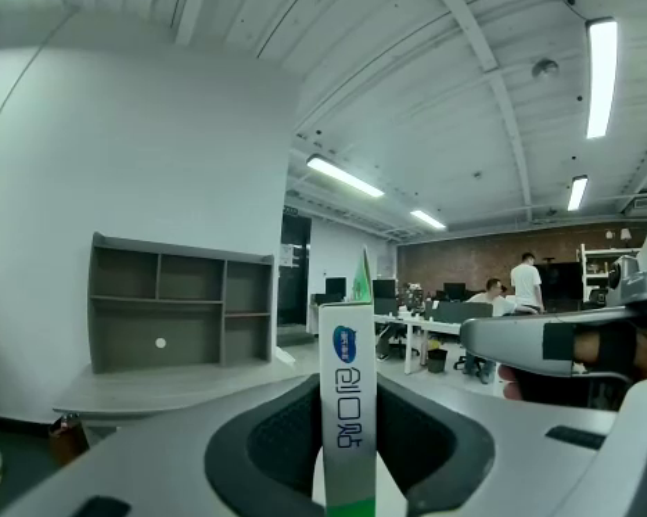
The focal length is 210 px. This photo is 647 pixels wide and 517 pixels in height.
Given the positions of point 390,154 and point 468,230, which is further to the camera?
point 468,230

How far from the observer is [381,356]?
2923mm

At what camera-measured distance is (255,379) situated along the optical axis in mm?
832

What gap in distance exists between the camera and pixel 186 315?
936 millimetres

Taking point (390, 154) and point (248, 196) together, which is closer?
point (248, 196)

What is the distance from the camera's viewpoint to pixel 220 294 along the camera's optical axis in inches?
40.74

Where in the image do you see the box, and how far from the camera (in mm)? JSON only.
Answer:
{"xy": [347, 437], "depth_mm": 74}

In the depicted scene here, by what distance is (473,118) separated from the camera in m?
1.60

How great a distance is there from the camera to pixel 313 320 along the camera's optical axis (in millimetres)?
4141

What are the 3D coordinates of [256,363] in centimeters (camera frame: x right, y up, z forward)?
(-36.3, -55.7, 101.6)

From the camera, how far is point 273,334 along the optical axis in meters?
1.20

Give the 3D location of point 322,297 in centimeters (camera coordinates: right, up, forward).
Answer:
(-3.1, -73.8, 391.8)

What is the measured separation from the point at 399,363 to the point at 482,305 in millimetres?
1544

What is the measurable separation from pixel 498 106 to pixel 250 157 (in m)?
2.20

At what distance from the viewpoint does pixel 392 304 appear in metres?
2.72

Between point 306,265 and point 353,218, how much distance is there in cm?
153.0

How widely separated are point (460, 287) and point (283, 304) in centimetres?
380.4

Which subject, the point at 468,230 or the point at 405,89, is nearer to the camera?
the point at 405,89
